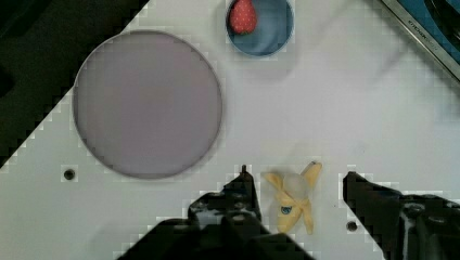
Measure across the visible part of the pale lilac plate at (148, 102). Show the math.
True span ~ 24.9 cm
Opposite edges: (148, 30), (148, 178)
Span in pixels = 178 - 30 = 148 px
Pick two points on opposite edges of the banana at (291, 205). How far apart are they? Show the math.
True span ~ 10.0 cm
Opposite edges: (291, 171), (291, 230)
Span in pixels = 230 - 171 = 59 px
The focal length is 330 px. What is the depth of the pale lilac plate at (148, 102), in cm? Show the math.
Depth = focal length * true span / span in pixels = 330 * 24.9 / 148 = 55.5 cm
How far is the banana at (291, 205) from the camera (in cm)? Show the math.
Depth = focal length * true span / span in pixels = 330 * 10.0 / 59 = 55.9 cm
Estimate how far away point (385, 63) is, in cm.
58.3
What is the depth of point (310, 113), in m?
0.579
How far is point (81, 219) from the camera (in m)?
0.574
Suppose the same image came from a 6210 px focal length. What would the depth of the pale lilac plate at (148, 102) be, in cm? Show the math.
Depth = focal length * true span / span in pixels = 6210 * 24.9 / 148 = 1044.8 cm
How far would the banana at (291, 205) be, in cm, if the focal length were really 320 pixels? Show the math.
Depth = focal length * true span / span in pixels = 320 * 10.0 / 59 = 54.2 cm
